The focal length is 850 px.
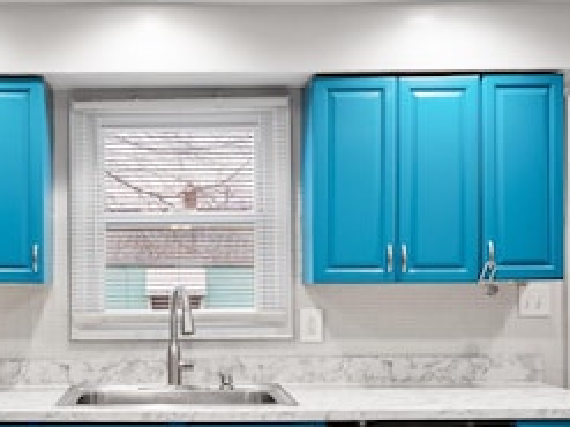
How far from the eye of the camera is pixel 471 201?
136 inches

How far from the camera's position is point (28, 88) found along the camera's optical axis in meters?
3.27

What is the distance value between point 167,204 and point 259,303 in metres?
0.59

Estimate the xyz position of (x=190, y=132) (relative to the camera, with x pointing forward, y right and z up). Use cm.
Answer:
(370, -42, 35)

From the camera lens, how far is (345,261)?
11.2 ft

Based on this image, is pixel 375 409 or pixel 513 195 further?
pixel 513 195

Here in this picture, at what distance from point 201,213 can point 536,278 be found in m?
1.36

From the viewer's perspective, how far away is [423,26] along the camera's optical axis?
346 centimetres

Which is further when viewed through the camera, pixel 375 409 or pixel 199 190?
pixel 199 190

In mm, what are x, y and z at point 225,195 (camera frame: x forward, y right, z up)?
(3703, -267, 77)

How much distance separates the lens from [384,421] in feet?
9.70

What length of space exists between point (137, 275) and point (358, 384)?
1048 mm

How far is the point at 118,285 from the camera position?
3.61 meters

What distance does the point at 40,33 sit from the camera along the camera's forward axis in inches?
128

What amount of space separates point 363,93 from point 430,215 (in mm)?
542

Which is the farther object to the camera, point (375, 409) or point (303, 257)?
point (303, 257)

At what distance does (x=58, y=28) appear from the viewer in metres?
3.26

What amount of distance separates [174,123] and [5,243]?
91 cm

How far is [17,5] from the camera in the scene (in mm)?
3249

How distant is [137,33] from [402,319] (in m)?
1.62

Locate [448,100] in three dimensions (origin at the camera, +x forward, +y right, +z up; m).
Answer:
(3.48, 0.61, 0.43)
